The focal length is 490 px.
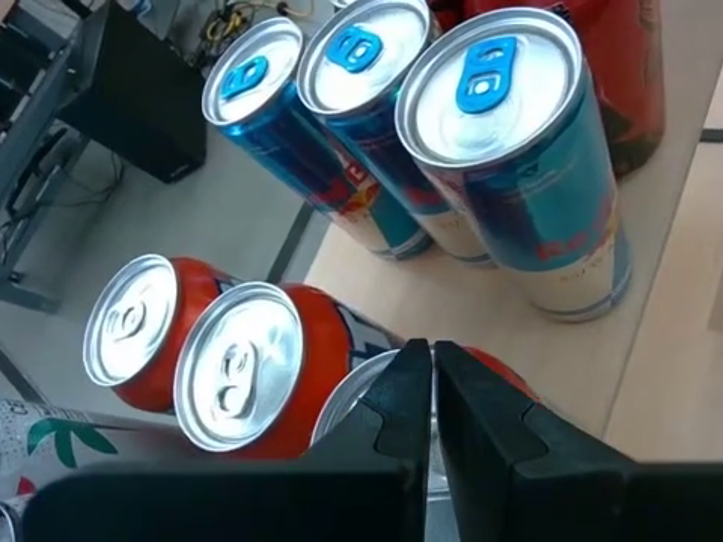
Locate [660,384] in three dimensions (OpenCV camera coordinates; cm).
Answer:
(20.1, 7.6, 31.5)

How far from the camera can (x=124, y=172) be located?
9.010ft

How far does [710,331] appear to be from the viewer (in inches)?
12.22

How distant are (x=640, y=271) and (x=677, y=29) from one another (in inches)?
5.52

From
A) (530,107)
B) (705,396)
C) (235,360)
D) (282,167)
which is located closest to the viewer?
(530,107)

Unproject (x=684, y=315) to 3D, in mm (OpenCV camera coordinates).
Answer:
(223, 31, 322)

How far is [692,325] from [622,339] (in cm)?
15.3

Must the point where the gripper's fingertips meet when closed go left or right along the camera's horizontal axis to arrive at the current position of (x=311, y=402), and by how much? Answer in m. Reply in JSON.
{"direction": "left", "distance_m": 0.030}

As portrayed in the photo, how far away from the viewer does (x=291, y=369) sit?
0.474ft

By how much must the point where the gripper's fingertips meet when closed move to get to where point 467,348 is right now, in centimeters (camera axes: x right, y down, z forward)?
(3.5, 1.7, 12.1)

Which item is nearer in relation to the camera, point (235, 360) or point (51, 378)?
point (235, 360)

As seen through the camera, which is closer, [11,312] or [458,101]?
[458,101]

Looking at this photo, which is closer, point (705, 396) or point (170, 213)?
point (705, 396)

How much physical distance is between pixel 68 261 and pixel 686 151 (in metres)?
3.035

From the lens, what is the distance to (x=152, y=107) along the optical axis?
2.164 meters

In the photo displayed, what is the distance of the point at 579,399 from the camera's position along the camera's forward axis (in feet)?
0.685

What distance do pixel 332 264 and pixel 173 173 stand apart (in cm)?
227.7

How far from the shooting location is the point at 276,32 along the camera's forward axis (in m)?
0.198

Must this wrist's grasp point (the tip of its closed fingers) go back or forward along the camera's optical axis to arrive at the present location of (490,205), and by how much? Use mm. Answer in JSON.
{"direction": "forward", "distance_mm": 29}

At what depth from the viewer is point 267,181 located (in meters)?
2.033

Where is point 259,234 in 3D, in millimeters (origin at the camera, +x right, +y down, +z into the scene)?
(-394, -144, 1932)

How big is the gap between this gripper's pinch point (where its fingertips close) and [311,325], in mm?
52

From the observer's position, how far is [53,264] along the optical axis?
279.1cm

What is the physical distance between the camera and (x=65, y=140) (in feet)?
8.858

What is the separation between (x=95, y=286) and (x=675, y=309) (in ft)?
8.583

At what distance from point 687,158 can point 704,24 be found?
3.16 inches

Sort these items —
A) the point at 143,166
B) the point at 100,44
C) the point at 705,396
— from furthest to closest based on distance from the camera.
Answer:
the point at 143,166 → the point at 100,44 → the point at 705,396
